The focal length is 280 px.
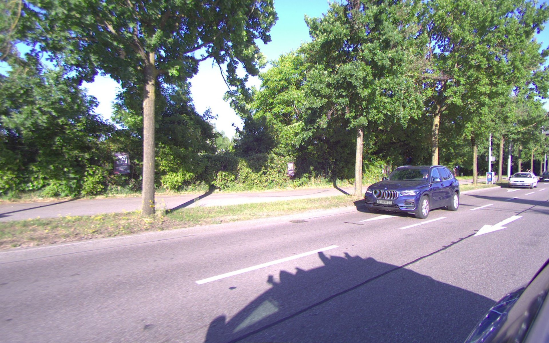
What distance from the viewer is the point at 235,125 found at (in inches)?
780

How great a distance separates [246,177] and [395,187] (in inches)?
335

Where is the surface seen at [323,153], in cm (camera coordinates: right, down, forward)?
(368, -101, 1999)

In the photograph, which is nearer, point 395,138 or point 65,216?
point 65,216

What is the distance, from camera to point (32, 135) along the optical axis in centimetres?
935

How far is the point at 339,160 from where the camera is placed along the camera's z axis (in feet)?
68.9

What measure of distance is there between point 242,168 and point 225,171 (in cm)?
104

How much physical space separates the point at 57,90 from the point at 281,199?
8.55m

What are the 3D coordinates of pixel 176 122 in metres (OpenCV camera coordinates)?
(-5.16, -2.41, 15.47)

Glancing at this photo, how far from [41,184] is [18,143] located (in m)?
2.28

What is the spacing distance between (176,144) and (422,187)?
10710mm

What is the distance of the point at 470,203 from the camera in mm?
13113

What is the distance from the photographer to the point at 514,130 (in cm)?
3142

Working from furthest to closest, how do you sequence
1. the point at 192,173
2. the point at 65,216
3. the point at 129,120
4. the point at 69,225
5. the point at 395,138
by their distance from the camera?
the point at 395,138 > the point at 192,173 > the point at 129,120 > the point at 65,216 > the point at 69,225

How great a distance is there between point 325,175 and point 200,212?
14.7 meters

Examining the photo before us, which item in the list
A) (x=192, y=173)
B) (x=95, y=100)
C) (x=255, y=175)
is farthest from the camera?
(x=255, y=175)

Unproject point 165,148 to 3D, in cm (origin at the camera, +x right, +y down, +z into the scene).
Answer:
(-464, -82, 1252)

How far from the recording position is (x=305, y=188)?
17690 millimetres

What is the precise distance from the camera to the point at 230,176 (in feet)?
49.5

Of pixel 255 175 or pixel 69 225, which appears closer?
pixel 69 225

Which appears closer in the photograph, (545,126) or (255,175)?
(255,175)

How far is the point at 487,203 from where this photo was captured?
13.1 m

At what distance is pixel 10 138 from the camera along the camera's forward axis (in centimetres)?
1039
